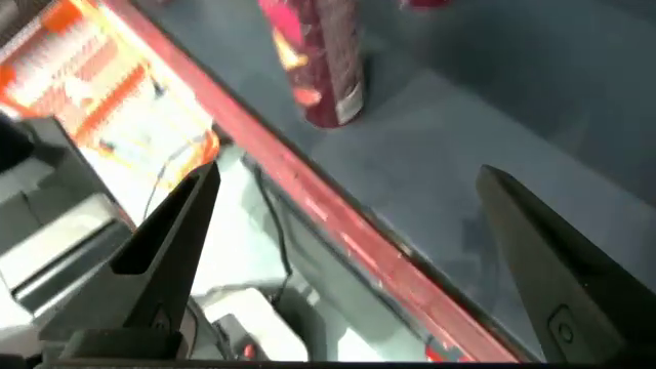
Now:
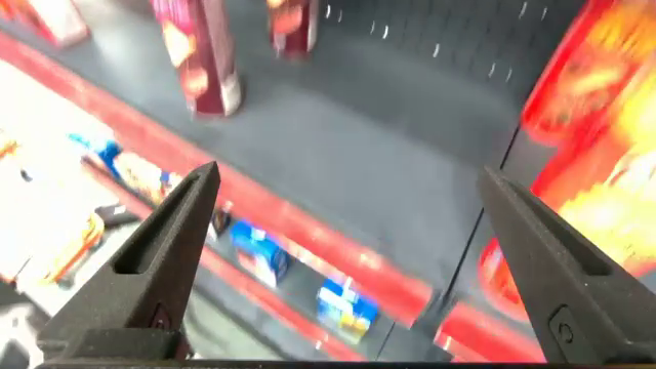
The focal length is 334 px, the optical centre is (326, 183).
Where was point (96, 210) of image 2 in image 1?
[212, 127]
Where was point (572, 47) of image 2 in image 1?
out of view
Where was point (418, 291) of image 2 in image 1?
out of view
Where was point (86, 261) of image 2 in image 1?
hidden
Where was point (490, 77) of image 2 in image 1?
out of view
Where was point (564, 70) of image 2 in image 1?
out of view
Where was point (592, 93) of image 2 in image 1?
out of view
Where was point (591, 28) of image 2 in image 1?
out of view
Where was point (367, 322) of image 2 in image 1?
hidden
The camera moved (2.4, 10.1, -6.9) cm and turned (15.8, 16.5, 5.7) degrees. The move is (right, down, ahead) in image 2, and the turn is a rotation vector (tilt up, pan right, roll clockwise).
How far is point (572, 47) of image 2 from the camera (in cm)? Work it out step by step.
Same point in image 1: out of view, so can't triangulate
Estimated depth ≈ 33.1 cm
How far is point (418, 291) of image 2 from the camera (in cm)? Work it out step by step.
Same point in image 1: out of view, so can't triangulate
Estimated depth ≈ 27.9 cm
